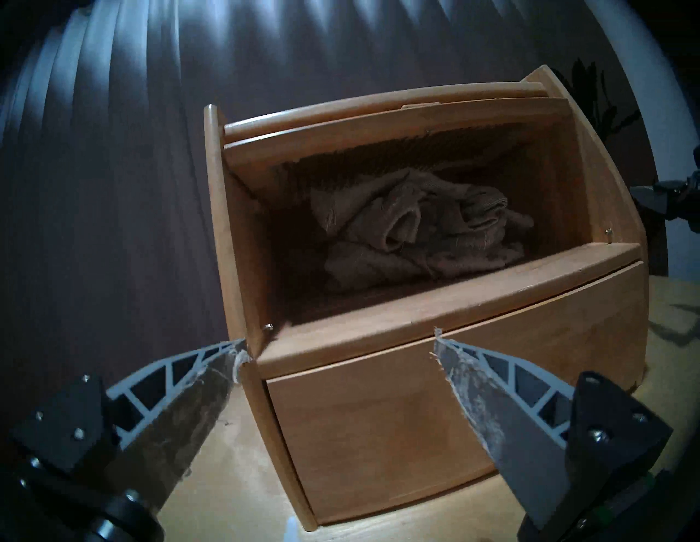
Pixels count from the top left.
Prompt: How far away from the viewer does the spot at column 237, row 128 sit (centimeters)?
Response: 23.9 centimeters

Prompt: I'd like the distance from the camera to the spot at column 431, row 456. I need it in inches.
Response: 8.0 inches

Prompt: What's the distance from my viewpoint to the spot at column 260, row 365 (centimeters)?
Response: 18.6 centimeters

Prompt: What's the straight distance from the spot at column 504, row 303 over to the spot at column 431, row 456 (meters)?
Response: 0.140 meters

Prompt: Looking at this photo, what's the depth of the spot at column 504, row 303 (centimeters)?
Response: 19.8 centimeters

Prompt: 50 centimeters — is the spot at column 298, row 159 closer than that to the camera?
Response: yes

